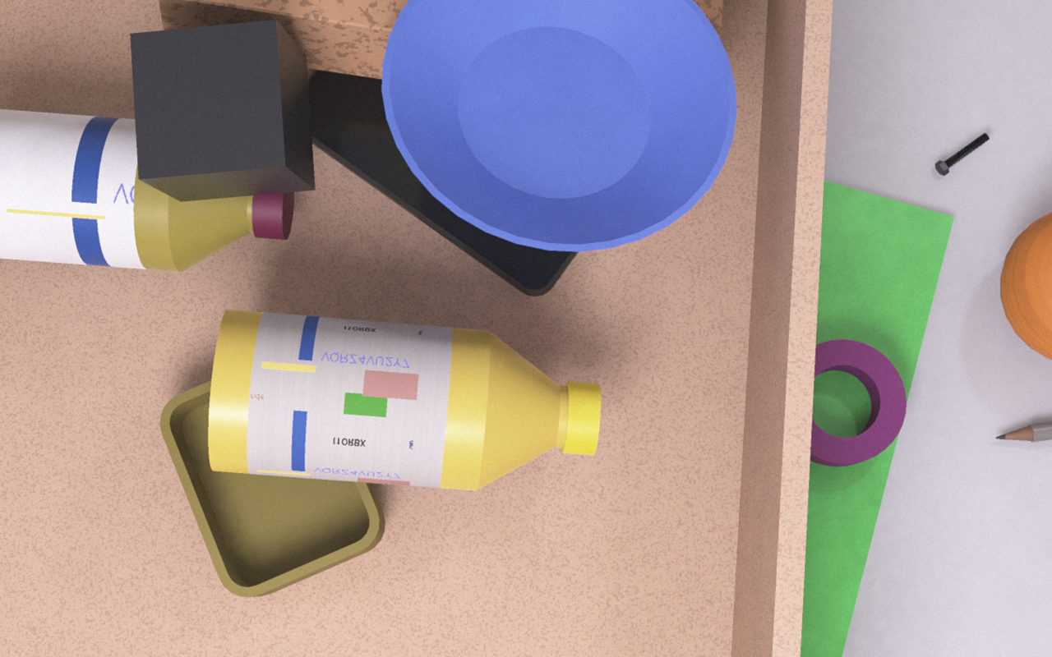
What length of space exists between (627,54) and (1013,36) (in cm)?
21.0

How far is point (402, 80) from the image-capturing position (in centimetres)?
61.9

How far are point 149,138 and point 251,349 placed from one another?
90 millimetres

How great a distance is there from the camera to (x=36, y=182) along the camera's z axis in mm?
664

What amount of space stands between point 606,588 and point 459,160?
206mm

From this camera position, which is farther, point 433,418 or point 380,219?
point 380,219

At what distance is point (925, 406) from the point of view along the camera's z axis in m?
0.719

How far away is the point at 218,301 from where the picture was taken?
722 mm

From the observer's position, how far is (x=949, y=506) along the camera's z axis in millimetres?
712

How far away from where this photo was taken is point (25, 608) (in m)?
0.700

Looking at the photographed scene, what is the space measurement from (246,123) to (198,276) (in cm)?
13.4

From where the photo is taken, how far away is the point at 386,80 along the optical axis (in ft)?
2.016

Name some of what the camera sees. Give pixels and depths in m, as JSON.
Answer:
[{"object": "plate", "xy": [560, 113], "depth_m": 0.640}, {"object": "bottle", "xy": [385, 402], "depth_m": 0.625}]

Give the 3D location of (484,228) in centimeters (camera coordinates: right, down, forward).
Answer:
(-1.6, -3.7, 59.7)

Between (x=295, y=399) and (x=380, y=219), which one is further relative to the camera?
(x=380, y=219)

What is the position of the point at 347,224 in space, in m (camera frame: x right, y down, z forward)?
(-0.081, -0.047, 0.727)

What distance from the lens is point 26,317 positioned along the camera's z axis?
721 mm
